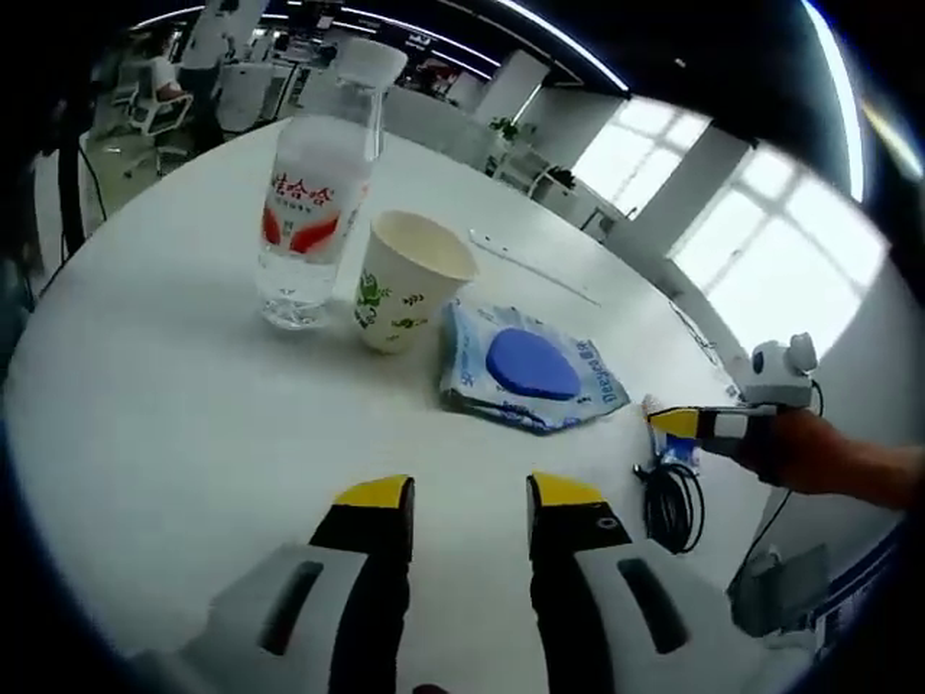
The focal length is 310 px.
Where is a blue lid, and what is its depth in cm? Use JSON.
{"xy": [525, 362], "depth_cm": 26.9}
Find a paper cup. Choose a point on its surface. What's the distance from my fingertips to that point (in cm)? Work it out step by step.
Where the fingertips would meet: pixel (465, 462), depth: about 12.4 cm
Paper cup: pixel (415, 266), depth: about 15.8 cm
Ahead = object depth - fingertip depth = 15.8 - 12.4 = 3.4 cm
Right of the fingertips: about -2.7 cm
Down from the fingertips: about -9.2 cm
Distance = sqrt(ahead^2 + right^2 + down^2) = sqrt(3.4^2 + (-2.7)^2 + (-9.2)^2) = 10.2 cm
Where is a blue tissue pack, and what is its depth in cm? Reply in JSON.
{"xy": [580, 391], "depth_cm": 29.1}
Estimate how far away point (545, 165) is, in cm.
285.5
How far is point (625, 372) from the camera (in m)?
0.41
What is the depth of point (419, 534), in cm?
13.9
